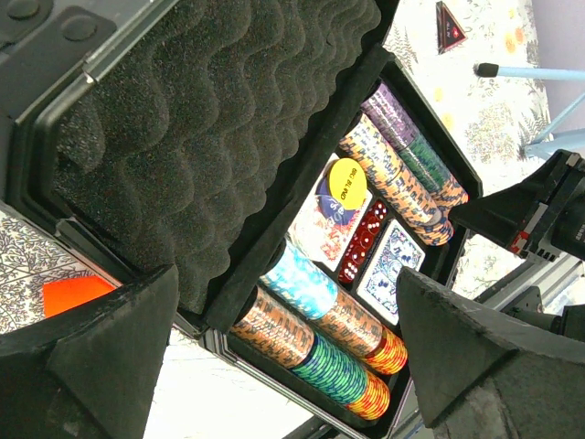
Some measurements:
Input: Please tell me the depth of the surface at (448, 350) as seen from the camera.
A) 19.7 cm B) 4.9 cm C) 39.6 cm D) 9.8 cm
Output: D
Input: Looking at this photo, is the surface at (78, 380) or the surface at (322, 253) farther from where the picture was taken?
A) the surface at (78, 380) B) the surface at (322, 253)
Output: B
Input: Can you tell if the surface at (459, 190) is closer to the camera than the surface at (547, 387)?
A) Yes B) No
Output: B
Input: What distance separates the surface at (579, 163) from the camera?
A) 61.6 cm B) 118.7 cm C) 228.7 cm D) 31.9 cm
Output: D
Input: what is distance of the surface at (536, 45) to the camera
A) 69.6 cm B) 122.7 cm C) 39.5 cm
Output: A
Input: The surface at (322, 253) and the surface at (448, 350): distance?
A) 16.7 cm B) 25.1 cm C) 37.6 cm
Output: B
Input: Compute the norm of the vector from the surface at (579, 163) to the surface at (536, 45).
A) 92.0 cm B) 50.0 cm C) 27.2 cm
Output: B
